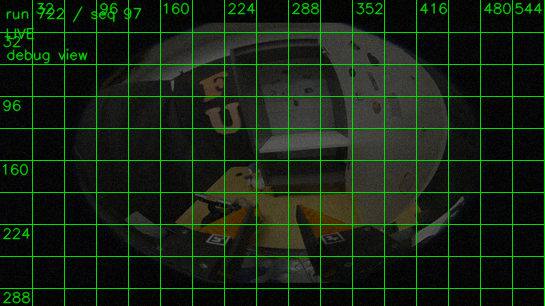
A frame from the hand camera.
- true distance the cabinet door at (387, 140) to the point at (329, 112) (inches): 24
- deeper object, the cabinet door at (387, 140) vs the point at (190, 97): point at (190, 97)
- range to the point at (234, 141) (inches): 47
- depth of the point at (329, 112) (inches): 30
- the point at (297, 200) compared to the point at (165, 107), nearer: point at (297, 200)
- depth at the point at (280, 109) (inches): 32
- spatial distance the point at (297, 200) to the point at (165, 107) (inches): 54
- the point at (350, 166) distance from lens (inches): 19
